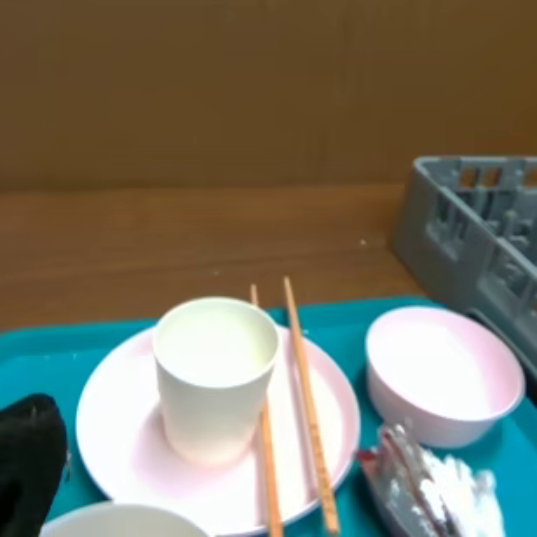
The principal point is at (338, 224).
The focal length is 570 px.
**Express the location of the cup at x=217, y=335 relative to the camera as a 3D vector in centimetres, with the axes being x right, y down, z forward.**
[-7.8, 7.2, 36.9]

